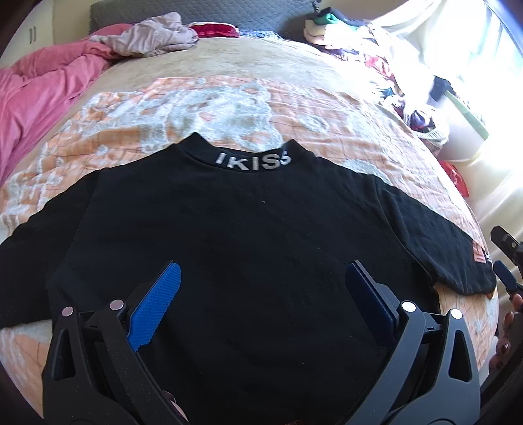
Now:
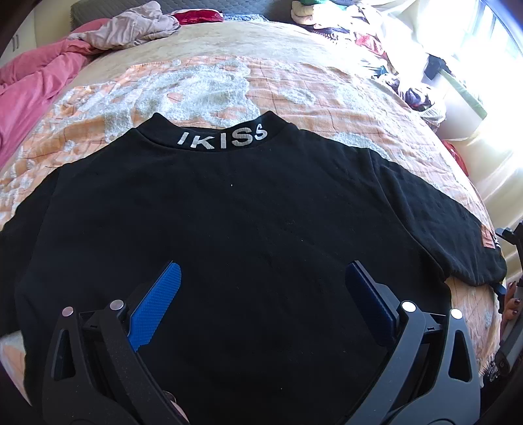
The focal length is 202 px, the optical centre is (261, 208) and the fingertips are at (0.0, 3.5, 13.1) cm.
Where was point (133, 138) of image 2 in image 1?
[176, 153]
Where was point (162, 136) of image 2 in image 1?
[202, 155]
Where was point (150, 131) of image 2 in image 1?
[191, 149]
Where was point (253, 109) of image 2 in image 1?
[276, 135]
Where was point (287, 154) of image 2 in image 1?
[307, 178]
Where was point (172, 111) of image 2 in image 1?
[205, 130]
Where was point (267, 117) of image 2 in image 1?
[290, 145]
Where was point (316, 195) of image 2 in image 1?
[330, 213]
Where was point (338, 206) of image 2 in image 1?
[347, 223]
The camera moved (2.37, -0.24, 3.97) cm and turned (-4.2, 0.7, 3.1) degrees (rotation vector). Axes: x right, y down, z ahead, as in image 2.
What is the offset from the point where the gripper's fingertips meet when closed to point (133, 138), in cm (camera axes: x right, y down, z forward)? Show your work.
Same point in image 1: (176, 153)
Lens distortion: too large to triangulate
Depth by eye ≈ 16.4 cm
Right of the camera ≈ -12.8 cm
Down from the camera ≈ -7.0 cm
From the fingertips = (right, down, depth) - fingertips = (-12.8, -7.0, 16.4) - (0.0, 3.5, 13.1) = (-12.8, -10.5, 3.3) cm
Between the fingers? no
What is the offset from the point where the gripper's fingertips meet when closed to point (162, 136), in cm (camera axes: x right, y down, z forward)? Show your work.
Same point in image 1: (202, 155)
Lens distortion: too large to triangulate
Depth by eye ≈ 17.3 cm
Right of the camera ≈ -9.7 cm
Down from the camera ≈ -7.0 cm
From the fingertips = (right, down, depth) - fingertips = (-9.7, -7.0, 17.3) - (0.0, 3.5, 13.1) = (-9.7, -10.5, 4.2) cm
Between the fingers? no
